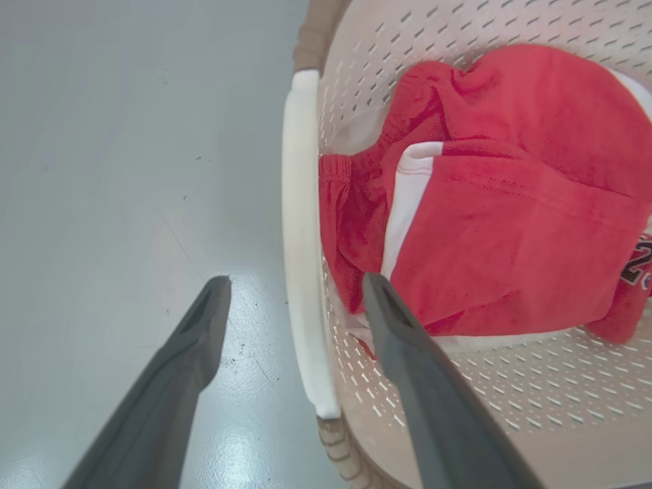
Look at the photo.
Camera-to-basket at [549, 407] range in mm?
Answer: Approximately 203 mm
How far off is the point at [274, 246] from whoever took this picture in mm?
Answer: Approximately 249 mm
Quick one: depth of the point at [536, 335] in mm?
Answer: Approximately 249 mm
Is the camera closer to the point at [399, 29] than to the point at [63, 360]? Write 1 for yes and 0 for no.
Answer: 1
